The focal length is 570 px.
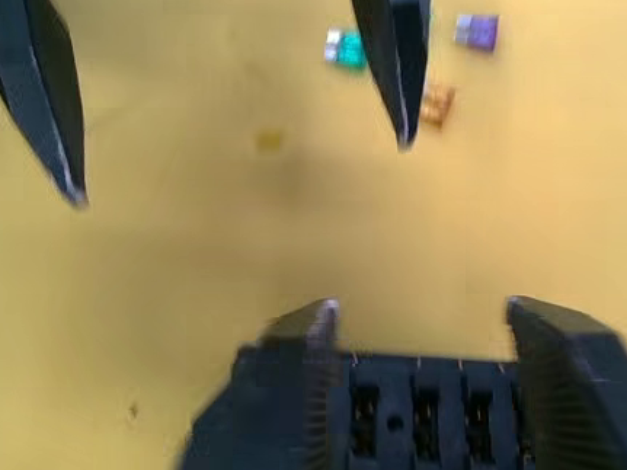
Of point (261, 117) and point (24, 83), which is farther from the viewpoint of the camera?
point (261, 117)

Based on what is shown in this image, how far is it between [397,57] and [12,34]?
7.7 cm

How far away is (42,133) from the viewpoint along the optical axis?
4.78 inches

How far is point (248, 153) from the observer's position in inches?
8.49

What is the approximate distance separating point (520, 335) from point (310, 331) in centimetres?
4.0

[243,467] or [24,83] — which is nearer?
[243,467]

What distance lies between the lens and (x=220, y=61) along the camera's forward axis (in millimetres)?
230

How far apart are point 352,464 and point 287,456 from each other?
95mm

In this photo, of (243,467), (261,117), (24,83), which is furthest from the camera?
(261,117)

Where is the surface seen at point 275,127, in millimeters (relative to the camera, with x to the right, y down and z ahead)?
(-13, -40, 222)

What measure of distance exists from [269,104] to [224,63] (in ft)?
0.079

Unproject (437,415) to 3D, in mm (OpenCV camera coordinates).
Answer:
(35, 51, 156)

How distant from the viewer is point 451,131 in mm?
228

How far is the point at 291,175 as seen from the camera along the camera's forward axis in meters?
0.214

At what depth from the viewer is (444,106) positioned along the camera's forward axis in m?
0.231

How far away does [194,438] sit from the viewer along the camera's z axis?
0.065 metres

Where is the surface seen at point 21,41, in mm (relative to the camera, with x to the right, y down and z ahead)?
(-57, -38, 121)

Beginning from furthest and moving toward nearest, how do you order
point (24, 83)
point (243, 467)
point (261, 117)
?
point (261, 117) > point (24, 83) > point (243, 467)

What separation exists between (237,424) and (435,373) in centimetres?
10.6

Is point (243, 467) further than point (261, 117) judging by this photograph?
No

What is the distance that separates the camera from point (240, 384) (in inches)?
2.80

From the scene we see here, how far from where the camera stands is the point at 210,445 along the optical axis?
2.50 inches

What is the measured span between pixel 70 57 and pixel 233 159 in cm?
8.3
